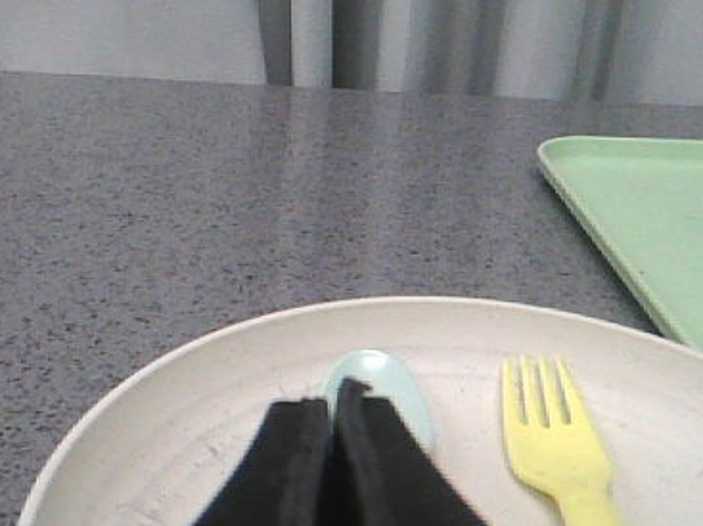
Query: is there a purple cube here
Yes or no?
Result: no
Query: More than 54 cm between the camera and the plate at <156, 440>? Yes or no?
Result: no
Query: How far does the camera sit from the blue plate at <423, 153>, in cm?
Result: not in this picture
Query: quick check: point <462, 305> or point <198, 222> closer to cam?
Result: point <462, 305>
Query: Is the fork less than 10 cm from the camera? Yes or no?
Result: no
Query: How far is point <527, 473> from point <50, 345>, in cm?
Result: 15.6
